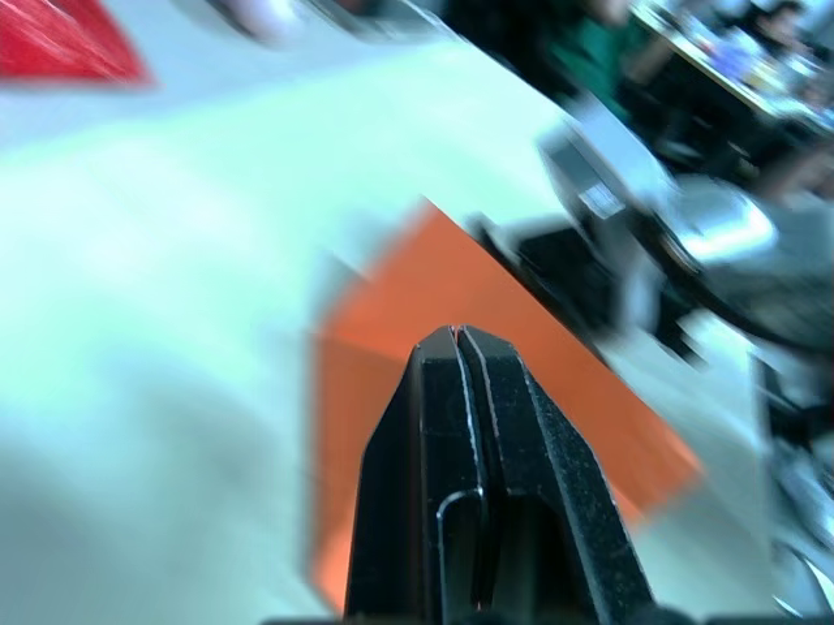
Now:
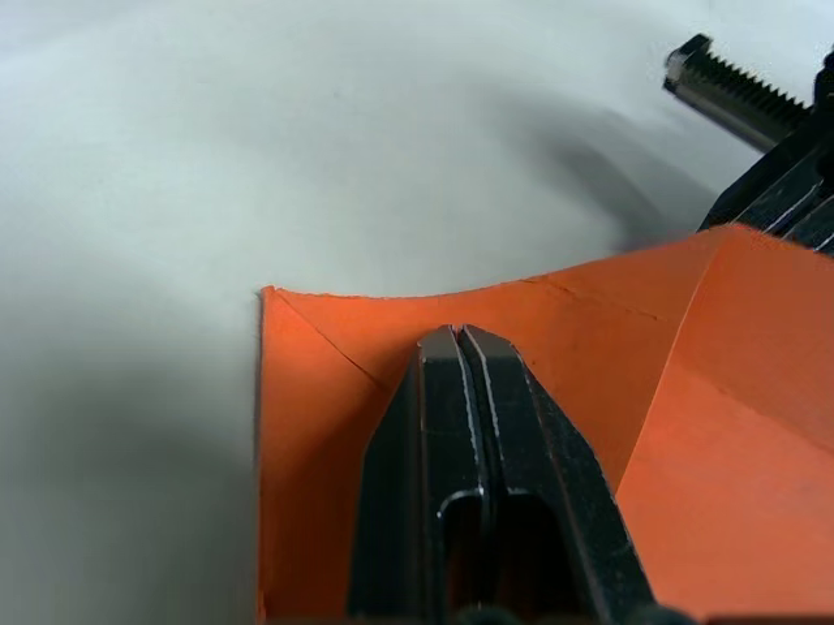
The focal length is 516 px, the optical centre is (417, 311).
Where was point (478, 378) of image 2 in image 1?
on the gripper
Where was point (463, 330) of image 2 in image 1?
on the gripper
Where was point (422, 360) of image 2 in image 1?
on the gripper
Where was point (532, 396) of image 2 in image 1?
on the gripper
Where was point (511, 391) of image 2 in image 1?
on the gripper
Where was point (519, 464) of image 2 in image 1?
on the gripper
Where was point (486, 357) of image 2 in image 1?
on the gripper
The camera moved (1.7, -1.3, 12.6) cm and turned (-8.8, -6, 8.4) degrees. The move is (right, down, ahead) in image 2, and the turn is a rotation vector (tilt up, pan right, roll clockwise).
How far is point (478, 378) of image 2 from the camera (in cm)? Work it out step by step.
In image 1: it moves with the camera, so can't triangulate
Depth by eye ≈ 7.2 cm
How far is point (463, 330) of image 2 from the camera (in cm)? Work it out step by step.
In image 1: it moves with the camera, so can't triangulate
Depth by eye ≈ 9.2 cm
